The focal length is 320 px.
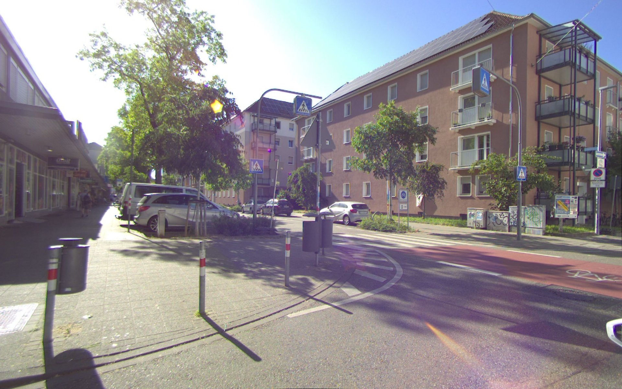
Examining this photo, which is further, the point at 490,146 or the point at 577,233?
the point at 490,146

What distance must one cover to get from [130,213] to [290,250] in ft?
31.2

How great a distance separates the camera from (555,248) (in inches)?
408

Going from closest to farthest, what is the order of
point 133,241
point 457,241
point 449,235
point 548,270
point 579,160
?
point 548,270, point 133,241, point 457,241, point 449,235, point 579,160

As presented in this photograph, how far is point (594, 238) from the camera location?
45.4ft

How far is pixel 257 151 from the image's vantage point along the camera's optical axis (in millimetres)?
53066

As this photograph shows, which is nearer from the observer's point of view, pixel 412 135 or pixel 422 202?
pixel 412 135

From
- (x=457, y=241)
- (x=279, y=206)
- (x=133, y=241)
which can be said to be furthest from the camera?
(x=279, y=206)

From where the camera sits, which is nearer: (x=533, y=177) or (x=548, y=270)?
(x=548, y=270)

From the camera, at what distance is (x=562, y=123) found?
71.5ft

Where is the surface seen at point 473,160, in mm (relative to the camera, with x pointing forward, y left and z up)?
(18412, -9244, 1997)

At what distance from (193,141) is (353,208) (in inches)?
436

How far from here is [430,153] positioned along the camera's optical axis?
985 inches

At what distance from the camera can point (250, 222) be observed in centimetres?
1304

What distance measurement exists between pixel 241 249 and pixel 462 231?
1155 centimetres

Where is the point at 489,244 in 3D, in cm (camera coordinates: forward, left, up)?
(1095, -605, -157)

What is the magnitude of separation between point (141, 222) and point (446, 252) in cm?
1091

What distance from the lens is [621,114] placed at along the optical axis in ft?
94.8

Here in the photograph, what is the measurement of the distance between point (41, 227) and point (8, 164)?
4.20 meters

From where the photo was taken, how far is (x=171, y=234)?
11.1 metres

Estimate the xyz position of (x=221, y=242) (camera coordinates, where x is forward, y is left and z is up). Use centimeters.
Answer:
(954, 276, -130)

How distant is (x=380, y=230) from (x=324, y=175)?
2287 cm

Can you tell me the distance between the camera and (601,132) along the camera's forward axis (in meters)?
26.3
